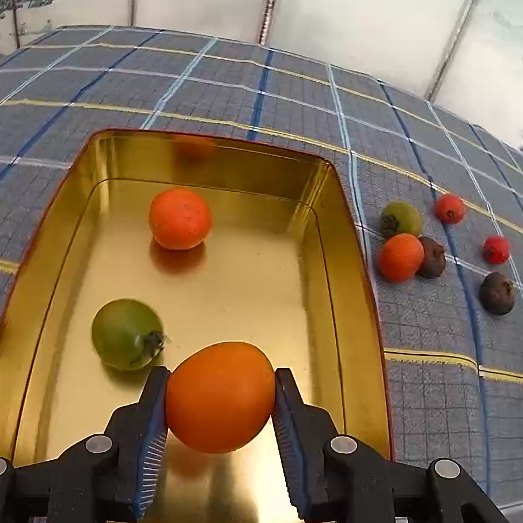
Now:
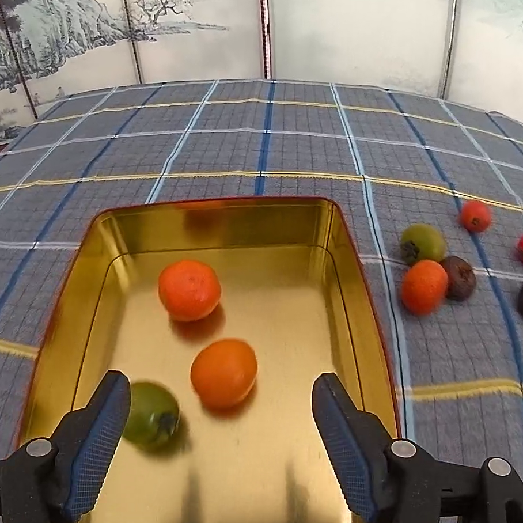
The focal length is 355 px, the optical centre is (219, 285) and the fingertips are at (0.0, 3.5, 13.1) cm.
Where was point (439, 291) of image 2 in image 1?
[415, 263]
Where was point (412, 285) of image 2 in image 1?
[390, 252]
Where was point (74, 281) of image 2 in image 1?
[61, 197]
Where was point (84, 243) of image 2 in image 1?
[78, 160]
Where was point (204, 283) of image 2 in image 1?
[199, 213]
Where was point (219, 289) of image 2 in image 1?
[210, 223]
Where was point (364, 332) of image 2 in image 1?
[345, 287]
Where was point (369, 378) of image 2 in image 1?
[347, 330]
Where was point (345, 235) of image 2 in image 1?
[338, 196]
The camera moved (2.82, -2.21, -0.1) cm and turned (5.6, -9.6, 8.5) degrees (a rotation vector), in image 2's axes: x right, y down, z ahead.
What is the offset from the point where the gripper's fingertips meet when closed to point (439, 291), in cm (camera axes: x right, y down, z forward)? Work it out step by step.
In image 1: (415, 263)
Lens distortion: too large to triangulate
Depth by eye ≈ 20.1 cm
Right of the camera ≈ 14.5 cm
Down from the camera ≈ 0.4 cm
Offset = (right, down, depth) - fingertips = (14.5, 0.4, 20.1) - (0.0, 3.5, 13.1) = (14.5, -3.1, 7.0) cm
Would closing now pinch that exact spot? no
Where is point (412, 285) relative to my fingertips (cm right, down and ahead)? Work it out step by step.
In image 1: (390, 252)
Lens distortion: large, but it mostly cancels out here
Corrected for the turn = (390, 252) rotated by (-5.6, 9.6, -8.5) degrees = (463, 253)
Shift in x = 463 - 412 = 51 px
Pixels from centre = 463 - 219 = 244 px
Depth = (focal length · move right - pixels from centre · move ahead) / shift = (355 · 2.82 - 244 · (-0.1)) / 51 = (1001.1 - (-24.4)) / 51 = 1025.5 / 51 = 20.1 cm
Right of the camera ≈ 12.2 cm
Down from the camera ≈ 0.0 cm
Offset = (right, down, depth) - fingertips = (12.2, 0.0, 20.1) - (0.0, 3.5, 13.1) = (12.2, -3.5, 7.0) cm
Would closing now pinch that exact spot? no
